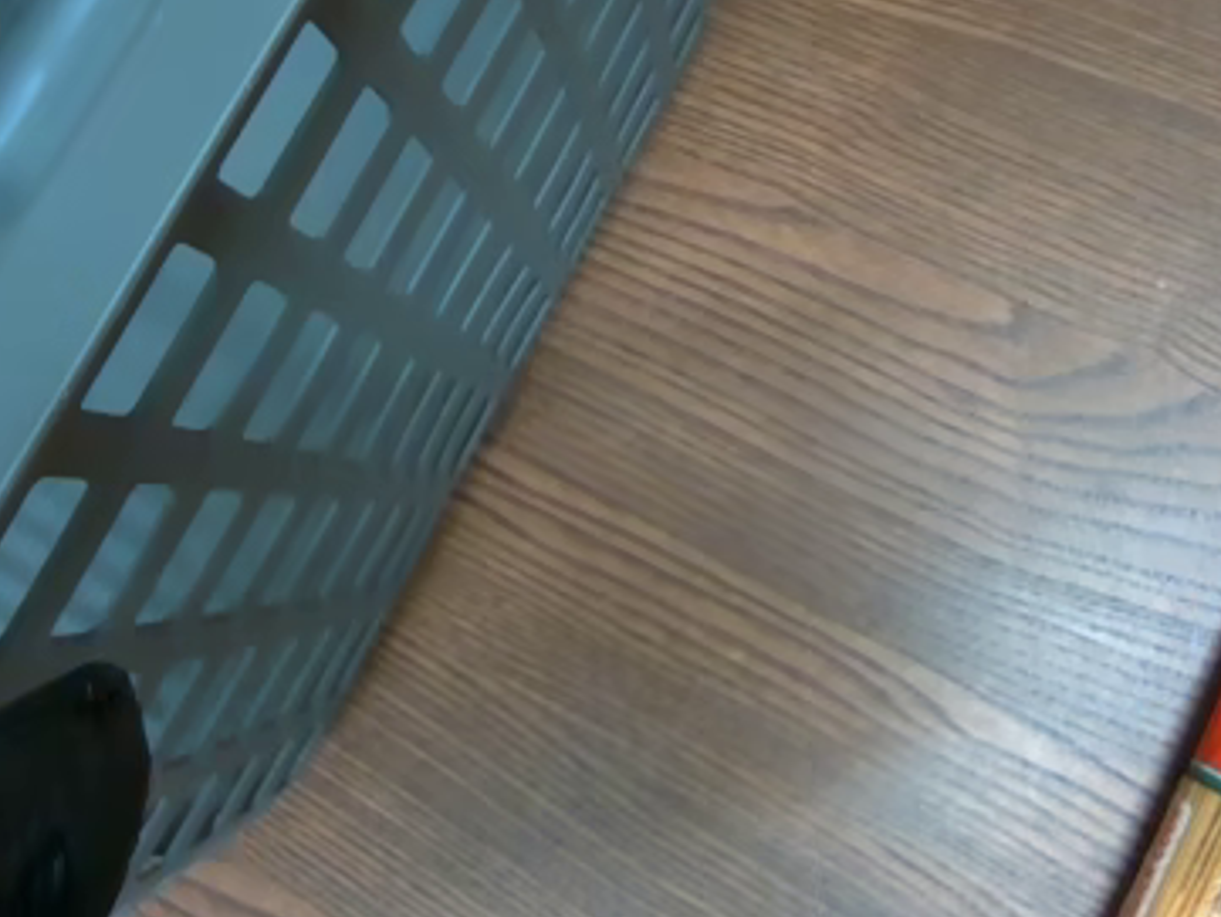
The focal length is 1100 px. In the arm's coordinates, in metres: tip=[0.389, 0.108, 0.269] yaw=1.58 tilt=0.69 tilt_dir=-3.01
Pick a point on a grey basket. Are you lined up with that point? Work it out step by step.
Grey basket: at (157, 59)
Going straight down, the gripper lands at: (784, 630)
Offset right in the picture ≈ -0.072 m
Offset up in the picture ≈ 0.076 m
Picture right, in the arm's axes = (cos(yaw), sin(yaw)) = (cos(1.58), sin(1.58)) = (-0.009, 1.000)
Picture up, in the arm's axes = (-sin(yaw), cos(yaw)) = (-1.000, -0.009)
Move = offset right · picture right + offset up · picture up = -0.072 · (-0.009, 1.000) + 0.076 · (-1.000, -0.009) = (-0.075, -0.073) m
New position = tip + move = (0.389, 0.108) + (-0.075, -0.073) = (0.314, 0.035) m
Distance to move = √((-0.075)² + (-0.073)²) = 0.105 m
Lined up (within 0.02 m)? 0.105 ≥ 0.02, so no
